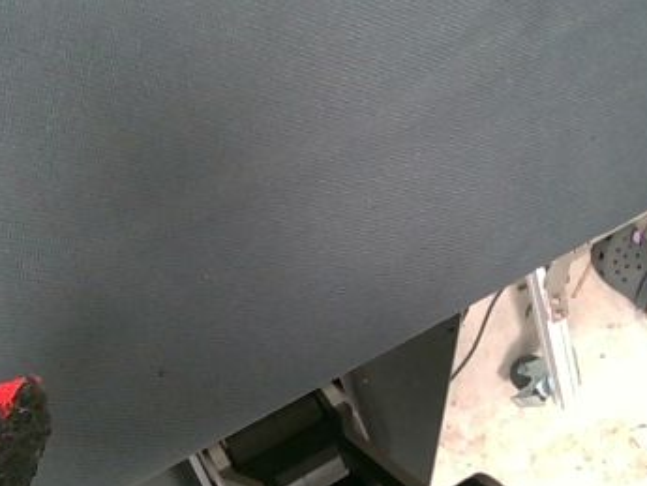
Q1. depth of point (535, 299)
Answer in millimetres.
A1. 1240 mm

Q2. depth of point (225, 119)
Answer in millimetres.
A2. 179 mm

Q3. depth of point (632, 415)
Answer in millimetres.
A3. 1531 mm

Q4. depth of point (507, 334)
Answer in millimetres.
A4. 1337 mm

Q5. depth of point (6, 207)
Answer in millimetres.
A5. 164 mm

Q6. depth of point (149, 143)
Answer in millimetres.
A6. 173 mm

